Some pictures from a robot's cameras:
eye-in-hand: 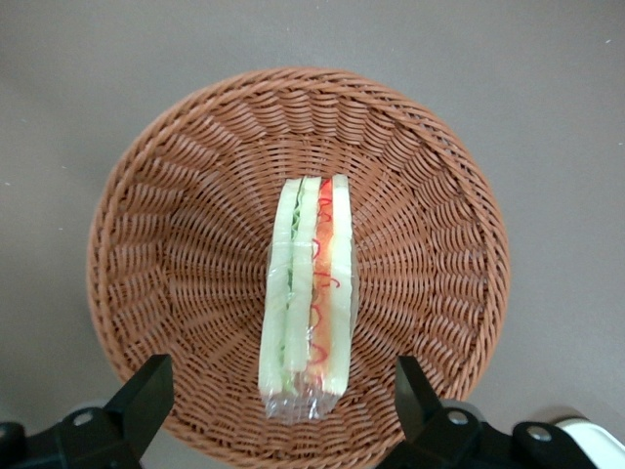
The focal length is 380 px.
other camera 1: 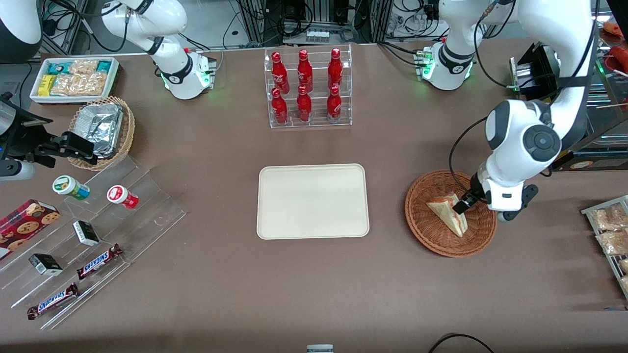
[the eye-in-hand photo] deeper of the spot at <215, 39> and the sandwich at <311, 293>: the spot at <215, 39>
